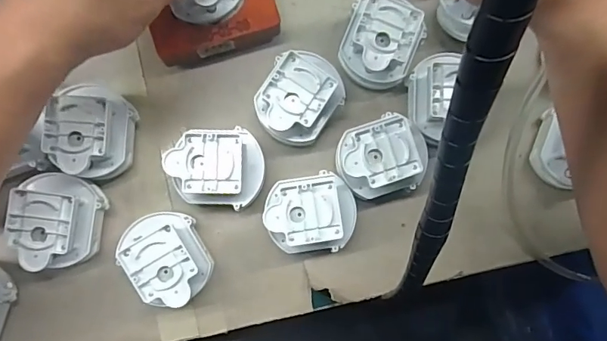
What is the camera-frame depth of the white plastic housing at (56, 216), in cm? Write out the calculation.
Opposite edges: (4, 224), (102, 223)
True span across the view ≈ 7.6 cm
Span in the image = √((102 − 4)² + (224 − 223)²) = 98 px
Focal length ≈ 460 px
Distance = focal length × true span ÷ span in the image = 460 × 7.6 ÷ 98 = 35.7 cm
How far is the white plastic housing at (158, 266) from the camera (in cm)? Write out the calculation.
Opposite edges: (116, 262), (213, 262)
True span across the view ≈ 7.5 cm
Span in the image = 213 − 116 = 97 px
Distance = focal length × true span ÷ span in the image = 460 × 7.5 ÷ 97 = 35.6 cm
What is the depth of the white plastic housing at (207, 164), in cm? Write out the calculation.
Opposite edges: (162, 167), (265, 167)
True span across the view ≈ 8.0 cm
Span in the image = 265 − 162 = 103 px
Distance = focal length × true span ÷ span in the image = 460 × 8.0 ÷ 103 = 35.7 cm
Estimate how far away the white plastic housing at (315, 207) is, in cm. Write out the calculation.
Opposite edges: (262, 214), (357, 214)
True span across the view ≈ 7.4 cm
Span in the image = 357 − 262 = 95 px
Distance = focal length × true span ÷ span in the image = 460 × 7.4 ÷ 95 = 35.8 cm
